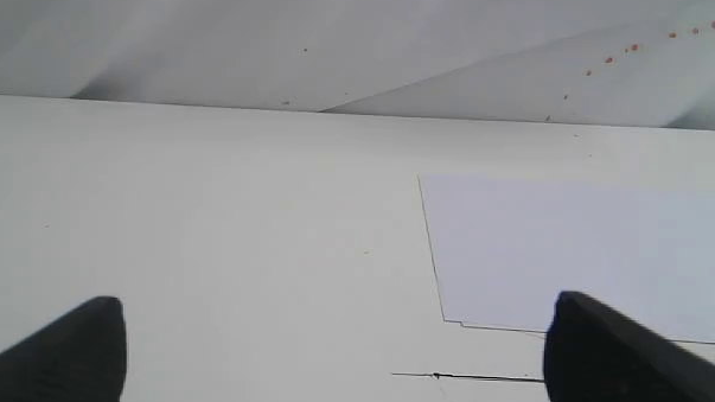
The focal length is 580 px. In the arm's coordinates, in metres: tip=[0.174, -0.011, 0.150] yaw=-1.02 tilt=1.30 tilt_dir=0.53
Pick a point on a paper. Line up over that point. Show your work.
Paper: pixel (573, 247)
Where the gripper would land: below the image
Error right in the image ≈ 0.217 m
Error up in the image ≈ 0.298 m
Image right, in the arm's axes = (cos(yaw), sin(yaw)) = (cos(-1.02), sin(-1.02)) = (0.523, -0.852)
Image up, in the arm's axes = (-sin(yaw), cos(yaw)) = (0.852, 0.523)
Move = error right × image right + error up × image up = 0.217 × (0.523, -0.852) + 0.298 × (0.852, 0.523) = (0.367, -0.029) m
Target = tip + move = (0.174, -0.011) + (0.367, -0.029) = (0.541, -0.040) m
Length of the move = √(0.367² + (-0.029)²) = 0.368 m
Lined up already (within 0.02 m)? 0.368 ≥ 0.02, so no
